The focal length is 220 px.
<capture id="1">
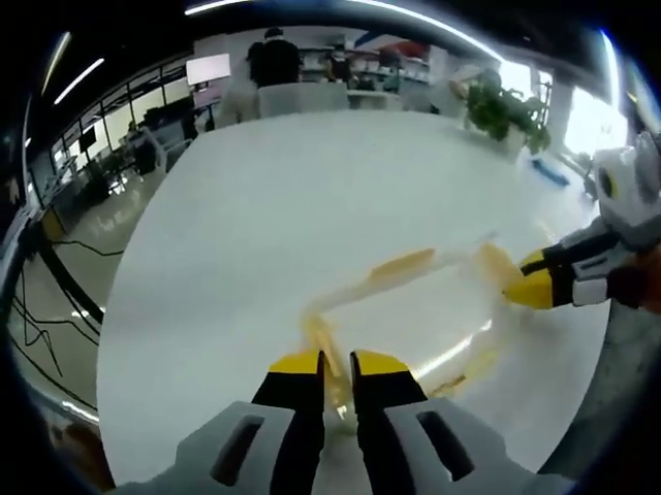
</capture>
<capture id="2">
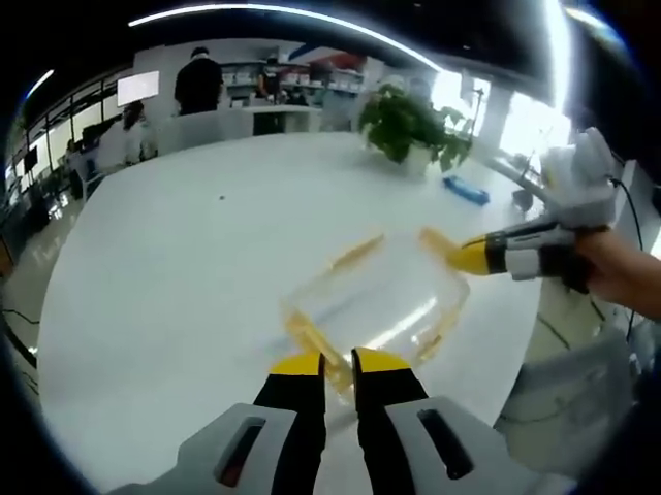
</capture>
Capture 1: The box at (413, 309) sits 16.5 centimetres from the camera.
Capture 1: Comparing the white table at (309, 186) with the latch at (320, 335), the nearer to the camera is the latch.
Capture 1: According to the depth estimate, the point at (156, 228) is 25.3 centimetres from the camera.
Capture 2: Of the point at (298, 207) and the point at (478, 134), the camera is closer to the point at (298, 207).
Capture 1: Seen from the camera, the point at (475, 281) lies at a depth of 18.0 centimetres.
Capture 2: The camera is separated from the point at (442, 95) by 363.1 centimetres.
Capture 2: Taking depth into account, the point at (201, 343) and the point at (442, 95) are 558.5 centimetres apart.
